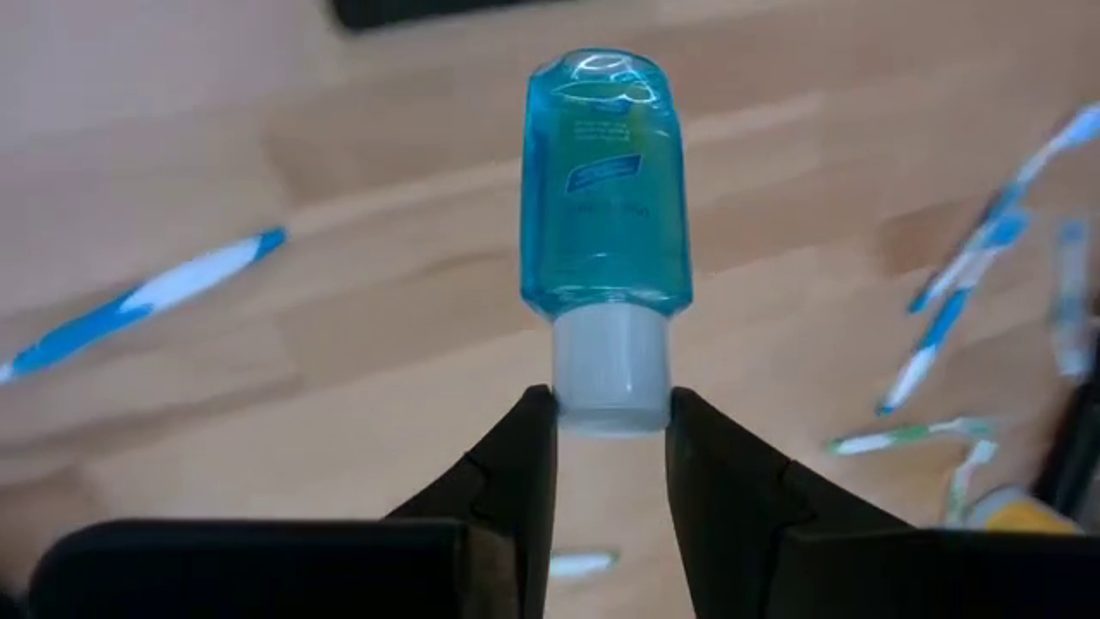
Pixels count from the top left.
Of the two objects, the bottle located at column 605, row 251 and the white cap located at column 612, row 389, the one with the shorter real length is the white cap.
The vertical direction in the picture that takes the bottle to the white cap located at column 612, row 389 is down.
